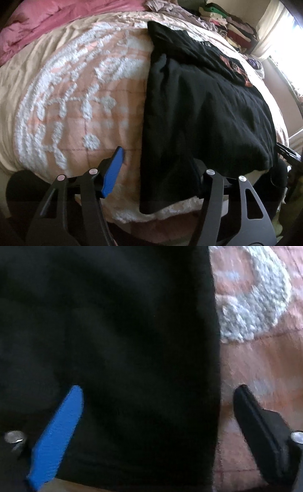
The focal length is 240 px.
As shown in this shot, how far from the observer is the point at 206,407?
117mm

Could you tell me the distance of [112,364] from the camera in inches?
5.34

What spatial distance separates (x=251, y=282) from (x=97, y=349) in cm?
10.6

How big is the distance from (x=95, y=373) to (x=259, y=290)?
113mm

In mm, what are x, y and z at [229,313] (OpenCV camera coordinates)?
(46, -32, 137)

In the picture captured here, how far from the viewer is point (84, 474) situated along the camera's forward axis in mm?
123

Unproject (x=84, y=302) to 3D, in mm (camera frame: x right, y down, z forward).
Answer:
(-45, -43, 151)

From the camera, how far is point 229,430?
119 millimetres

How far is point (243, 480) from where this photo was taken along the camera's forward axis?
0.363 feet

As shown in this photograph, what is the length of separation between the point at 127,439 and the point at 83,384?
0.040 meters

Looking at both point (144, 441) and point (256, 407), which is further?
point (144, 441)

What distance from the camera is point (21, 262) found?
0.179 metres

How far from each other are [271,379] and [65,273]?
155 millimetres

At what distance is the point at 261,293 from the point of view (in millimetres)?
136

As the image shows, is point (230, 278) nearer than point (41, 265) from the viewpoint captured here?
Yes

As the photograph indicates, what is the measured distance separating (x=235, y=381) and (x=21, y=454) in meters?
0.106

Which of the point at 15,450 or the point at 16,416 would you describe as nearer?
the point at 15,450

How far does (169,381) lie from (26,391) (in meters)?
0.089

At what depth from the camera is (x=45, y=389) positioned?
0.137 meters

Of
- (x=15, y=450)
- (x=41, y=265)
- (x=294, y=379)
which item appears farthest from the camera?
(x=41, y=265)

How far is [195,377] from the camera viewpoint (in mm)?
123

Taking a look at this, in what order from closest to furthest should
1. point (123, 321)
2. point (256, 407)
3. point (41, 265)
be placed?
1. point (256, 407)
2. point (123, 321)
3. point (41, 265)

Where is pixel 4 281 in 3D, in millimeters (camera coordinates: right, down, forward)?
(-132, -71, 177)
